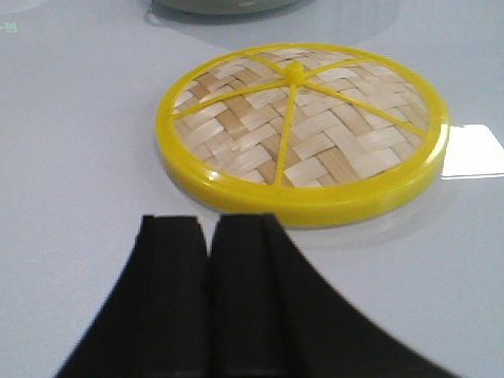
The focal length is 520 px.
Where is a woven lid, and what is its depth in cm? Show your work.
Pixel: (315, 135)
Opposite edges: (157, 135), (447, 135)
Apparent span = 447 - 157 = 290 px
True span ≈ 20.4 cm
Distance = focal length * true span / apparent span = 520 * 20.4 / 290 = 36.6 cm
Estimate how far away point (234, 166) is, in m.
0.34
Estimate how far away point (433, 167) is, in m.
0.34
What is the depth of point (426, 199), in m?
0.34
